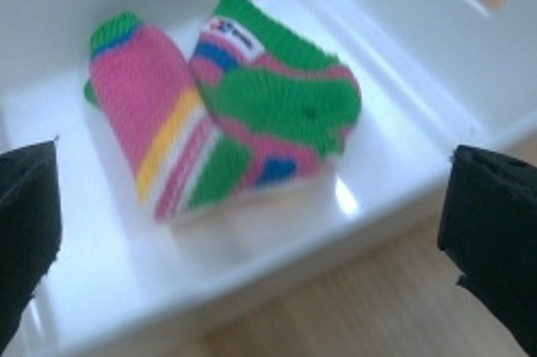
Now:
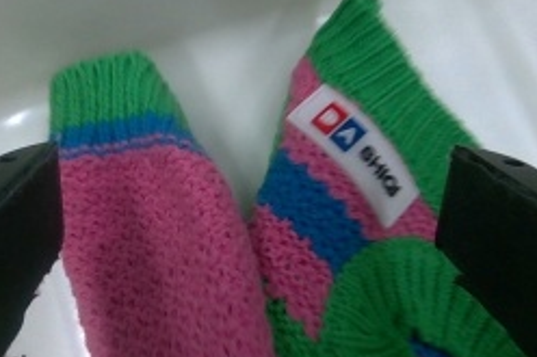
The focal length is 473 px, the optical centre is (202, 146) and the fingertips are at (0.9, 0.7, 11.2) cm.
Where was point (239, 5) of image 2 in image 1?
out of view
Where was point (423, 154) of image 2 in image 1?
[264, 34]
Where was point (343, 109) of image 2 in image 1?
[225, 18]
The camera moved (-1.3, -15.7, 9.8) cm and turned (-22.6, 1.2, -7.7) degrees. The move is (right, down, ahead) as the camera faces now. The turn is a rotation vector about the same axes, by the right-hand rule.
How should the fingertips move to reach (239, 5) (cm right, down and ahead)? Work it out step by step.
Match in image 1: out of view, so can't triangulate
Depth by eye ≈ 15.2 cm
Right of the camera = (x - centre x) · depth / focal length = (239 - 202) · 15.2 / 473 = 1.2 cm
Down from the camera = (y - centre y) · depth / focal length = (5 - 146) · 15.2 / 473 = -4.5 cm
From the fingertips = (right, down, depth) - fingertips = (1.2, -4.5, 15.2) - (0.9, 0.7, 11.2) = (0.3, -5.2, 4.0) cm
Between the fingers? no
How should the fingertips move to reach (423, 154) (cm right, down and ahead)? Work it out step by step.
Match in image 1: (264, 34)
Lens distortion: small
Without the rotation = (264, 34) rotated by (22.6, -1.2, 7.7) degrees = (296, -184)
Disparity in y = -184 - 154 = -338 px
Pixels from centre = -184 - 146 = -330 px
Depth = (focal length · move down - pixels from centre · move ahead) / disparity = (473 · (-15.7) - (-330) · 9.8) / (-338) = (-7426.1 - (-3234)) / (-338) = -4192.1 / (-338) = 12.4 cm
Right of the camera = (x - centre x) · depth / focal length = (423 - 202) · 12.4 / 473 = 5.8 cm
Down from the camera = (y - centre y) · depth / focal length = (154 - 146) · 12.4 / 473 = 0.2 cm
From the fingertips = (right, down, depth) - fingertips = (5.8, 0.2, 12.4) - (0.9, 0.7, 11.2) = (4.9, -0.5, 1.2) cm
Between the fingers? maybe
